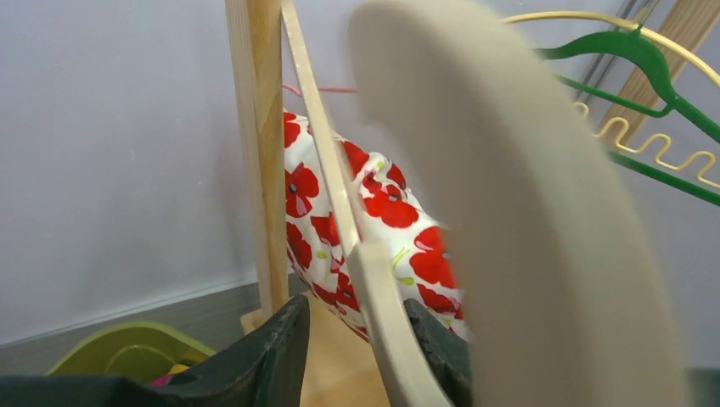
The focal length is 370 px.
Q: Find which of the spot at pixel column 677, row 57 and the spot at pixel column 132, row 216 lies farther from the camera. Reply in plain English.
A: Depth comparison of the spot at pixel column 677, row 57 and the spot at pixel column 132, row 216: the farther is the spot at pixel column 132, row 216.
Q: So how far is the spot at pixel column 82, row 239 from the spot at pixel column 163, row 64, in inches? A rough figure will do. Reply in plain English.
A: The straight-line distance between the spot at pixel column 82, row 239 and the spot at pixel column 163, row 64 is 11 in.
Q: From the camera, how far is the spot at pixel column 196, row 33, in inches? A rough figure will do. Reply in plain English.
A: From where the picture was taken, the spot at pixel column 196, row 33 is about 16 in away.
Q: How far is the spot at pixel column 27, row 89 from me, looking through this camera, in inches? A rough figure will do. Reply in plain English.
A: The spot at pixel column 27, row 89 has a depth from the camera of 15 in.
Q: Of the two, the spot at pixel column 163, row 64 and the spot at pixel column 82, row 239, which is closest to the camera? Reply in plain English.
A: Comparing the spot at pixel column 163, row 64 and the spot at pixel column 82, row 239, the smaller distance from the camera belongs to the spot at pixel column 163, row 64.
